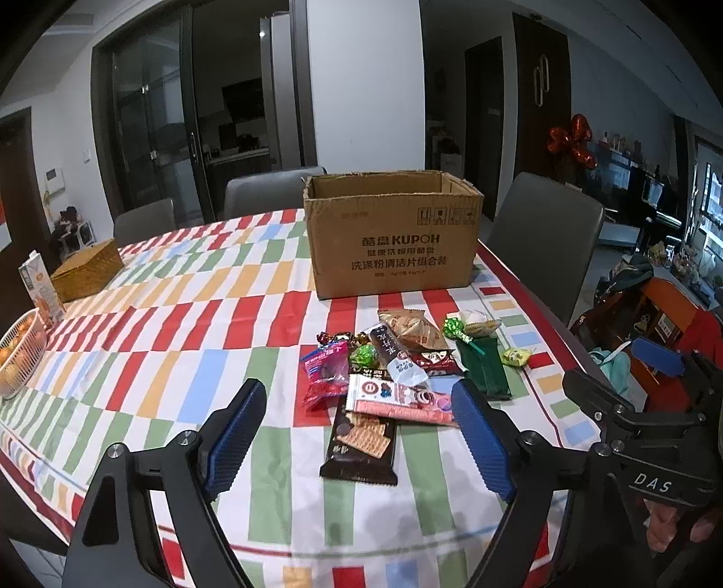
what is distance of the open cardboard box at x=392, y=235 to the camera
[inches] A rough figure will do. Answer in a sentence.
Relative to the camera, the open cardboard box at x=392, y=235 sits at a depth of 13 inches.
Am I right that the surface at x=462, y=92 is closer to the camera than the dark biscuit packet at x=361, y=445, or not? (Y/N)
N
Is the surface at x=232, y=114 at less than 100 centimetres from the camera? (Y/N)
N
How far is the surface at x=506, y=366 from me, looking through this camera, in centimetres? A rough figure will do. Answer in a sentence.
Seen from the camera, the surface at x=506, y=366 lies at a depth of 28 centimetres.
